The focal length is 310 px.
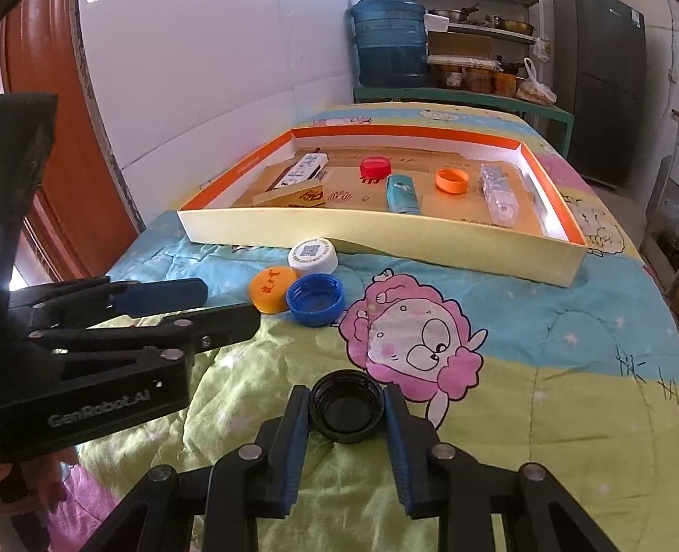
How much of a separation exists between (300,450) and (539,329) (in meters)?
0.14

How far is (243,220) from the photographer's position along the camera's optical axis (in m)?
0.21

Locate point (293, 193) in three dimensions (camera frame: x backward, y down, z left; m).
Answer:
(-0.244, -0.068, 0.038)

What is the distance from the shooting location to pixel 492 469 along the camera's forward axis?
0.209 ft

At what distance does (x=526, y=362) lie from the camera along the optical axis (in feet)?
0.41

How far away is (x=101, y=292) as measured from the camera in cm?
12.5

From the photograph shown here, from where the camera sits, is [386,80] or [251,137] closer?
[251,137]

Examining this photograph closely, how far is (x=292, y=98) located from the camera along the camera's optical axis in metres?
0.57

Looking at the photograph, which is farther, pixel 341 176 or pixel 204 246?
pixel 341 176

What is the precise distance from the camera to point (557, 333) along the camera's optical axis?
0.13 metres

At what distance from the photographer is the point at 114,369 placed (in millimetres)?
65

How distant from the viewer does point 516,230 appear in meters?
0.20

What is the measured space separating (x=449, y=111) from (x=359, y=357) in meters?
0.67

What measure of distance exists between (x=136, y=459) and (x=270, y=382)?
8.4cm

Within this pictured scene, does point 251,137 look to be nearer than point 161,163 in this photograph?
No

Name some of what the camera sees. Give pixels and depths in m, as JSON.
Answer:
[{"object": "round black plastic cap", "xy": [347, 406], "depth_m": 0.119}]

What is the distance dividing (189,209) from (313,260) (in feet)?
0.45

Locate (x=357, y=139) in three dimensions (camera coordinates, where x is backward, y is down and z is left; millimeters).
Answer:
(-363, -176, -22)
